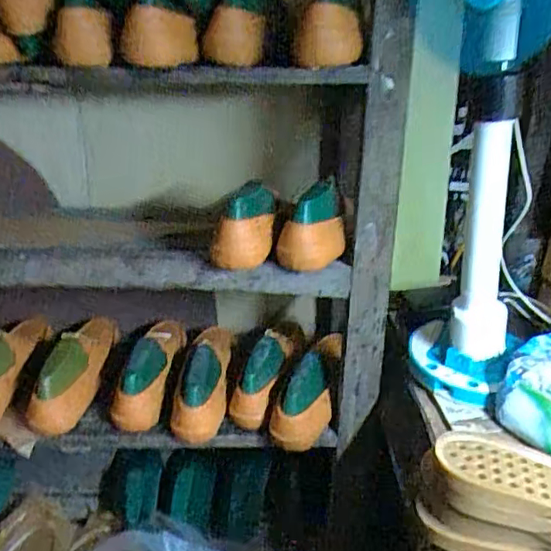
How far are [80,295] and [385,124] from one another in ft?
2.677

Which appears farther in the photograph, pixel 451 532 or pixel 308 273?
pixel 308 273

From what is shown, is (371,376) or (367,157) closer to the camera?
(367,157)

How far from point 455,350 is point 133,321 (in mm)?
769

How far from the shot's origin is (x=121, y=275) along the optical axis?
74.1cm

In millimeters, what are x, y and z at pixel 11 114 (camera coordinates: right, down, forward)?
(-527, -320, 1103)

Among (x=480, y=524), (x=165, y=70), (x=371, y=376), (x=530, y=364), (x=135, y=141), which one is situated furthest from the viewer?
(x=135, y=141)

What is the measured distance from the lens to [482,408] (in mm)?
665

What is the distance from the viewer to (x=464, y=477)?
1.522 feet

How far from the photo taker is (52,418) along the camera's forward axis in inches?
33.01

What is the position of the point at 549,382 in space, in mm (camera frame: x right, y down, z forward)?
(307, 120, 620)

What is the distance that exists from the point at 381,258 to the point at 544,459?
0.985ft

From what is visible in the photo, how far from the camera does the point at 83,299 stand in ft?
3.961

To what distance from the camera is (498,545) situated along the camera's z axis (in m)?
0.467

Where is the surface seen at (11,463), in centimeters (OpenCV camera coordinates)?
(-50.1, 35.6, 104.9)

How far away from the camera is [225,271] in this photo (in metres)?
0.719

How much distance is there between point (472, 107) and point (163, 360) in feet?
2.037

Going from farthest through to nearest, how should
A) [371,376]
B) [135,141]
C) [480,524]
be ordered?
[135,141] → [371,376] → [480,524]

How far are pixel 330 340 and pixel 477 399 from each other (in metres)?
0.342

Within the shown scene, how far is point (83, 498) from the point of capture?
3.517ft

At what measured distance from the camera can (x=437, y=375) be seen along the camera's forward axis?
0.696 metres

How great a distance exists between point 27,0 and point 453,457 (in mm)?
701
